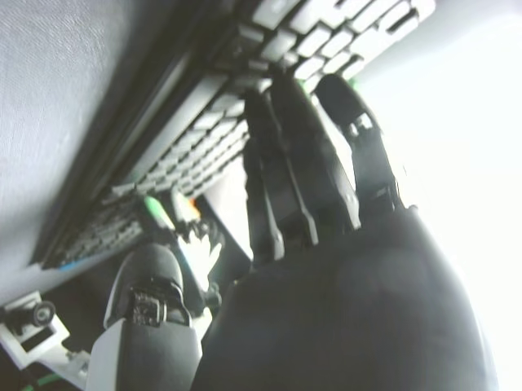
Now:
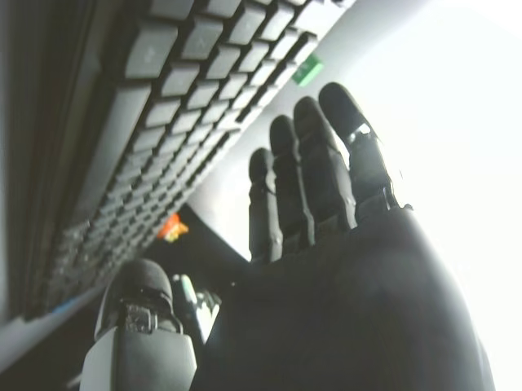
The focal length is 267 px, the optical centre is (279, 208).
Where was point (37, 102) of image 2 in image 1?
[137, 71]
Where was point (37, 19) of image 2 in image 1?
[165, 8]
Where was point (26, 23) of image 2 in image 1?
[157, 9]
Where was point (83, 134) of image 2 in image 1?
[164, 105]
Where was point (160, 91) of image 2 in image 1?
[233, 82]
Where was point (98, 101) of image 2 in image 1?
[186, 80]
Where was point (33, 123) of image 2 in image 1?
[126, 87]
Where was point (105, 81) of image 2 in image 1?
[198, 65]
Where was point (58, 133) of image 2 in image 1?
[146, 100]
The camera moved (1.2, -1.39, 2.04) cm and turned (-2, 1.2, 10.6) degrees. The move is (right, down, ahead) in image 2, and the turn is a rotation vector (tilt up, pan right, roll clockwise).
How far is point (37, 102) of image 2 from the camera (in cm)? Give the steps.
Match in image 1: (137, 71)
Lens distortion: small
With the camera's turn undone = (137, 71) rotated by (2, -1.2, -10.6) degrees = (103, 87)
Disparity in x = 103 - 37 = 66 px
Pixels from centre = 103 - 279 = -176 px
Depth = (focal length × move right - pixels from centre × move ahead) / disparity = (267 × 1.2 - (-176) × 2.04) / 66 = (320.4 - (-359.04)) / 66 = 679.44 / 66 = 10.3 cm
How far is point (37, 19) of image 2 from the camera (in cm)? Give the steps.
Match in image 1: (165, 8)
Lens distortion: too large to triangulate
Depth ≈ 7.4 cm
